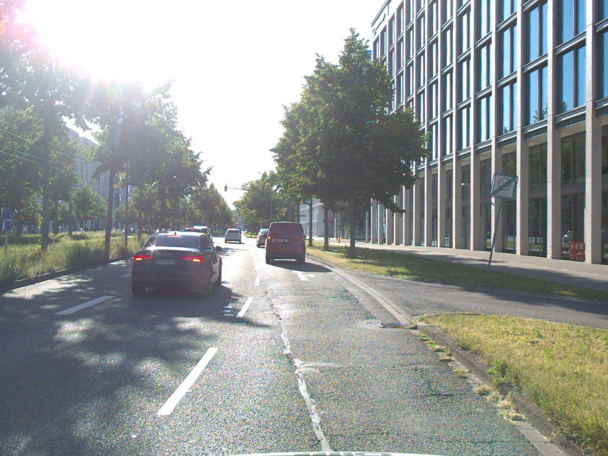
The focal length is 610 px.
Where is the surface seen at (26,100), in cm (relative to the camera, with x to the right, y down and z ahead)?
(-825, -360, 1828)

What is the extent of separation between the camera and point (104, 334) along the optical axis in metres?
8.80

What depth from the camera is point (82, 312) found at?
36.4 feet

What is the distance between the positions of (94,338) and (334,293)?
24.7 feet

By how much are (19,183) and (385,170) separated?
105 feet

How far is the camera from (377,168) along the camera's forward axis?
95.9ft

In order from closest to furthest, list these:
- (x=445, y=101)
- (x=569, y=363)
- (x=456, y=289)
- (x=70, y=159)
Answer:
(x=569, y=363)
(x=456, y=289)
(x=445, y=101)
(x=70, y=159)

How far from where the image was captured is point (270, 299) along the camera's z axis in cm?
1377

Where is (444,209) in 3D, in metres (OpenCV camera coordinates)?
(11.82, -1.52, 51.39)

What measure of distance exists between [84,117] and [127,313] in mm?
10905

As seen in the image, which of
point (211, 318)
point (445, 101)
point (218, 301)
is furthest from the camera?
point (445, 101)

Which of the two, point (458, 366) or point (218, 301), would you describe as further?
point (218, 301)

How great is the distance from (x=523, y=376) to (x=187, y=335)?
486cm

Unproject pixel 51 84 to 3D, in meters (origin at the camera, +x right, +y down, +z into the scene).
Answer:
(-7.99, -4.30, 19.43)

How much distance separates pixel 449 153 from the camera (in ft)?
163

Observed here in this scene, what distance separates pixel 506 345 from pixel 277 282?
35.6ft

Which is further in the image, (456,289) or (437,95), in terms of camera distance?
(437,95)

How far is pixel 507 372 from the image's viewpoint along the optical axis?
620 cm

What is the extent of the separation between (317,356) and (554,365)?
273 centimetres

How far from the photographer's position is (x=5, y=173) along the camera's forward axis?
47.7m

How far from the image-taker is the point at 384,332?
9472 millimetres

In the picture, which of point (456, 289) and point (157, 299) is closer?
point (157, 299)

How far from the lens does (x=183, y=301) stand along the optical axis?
12890 millimetres
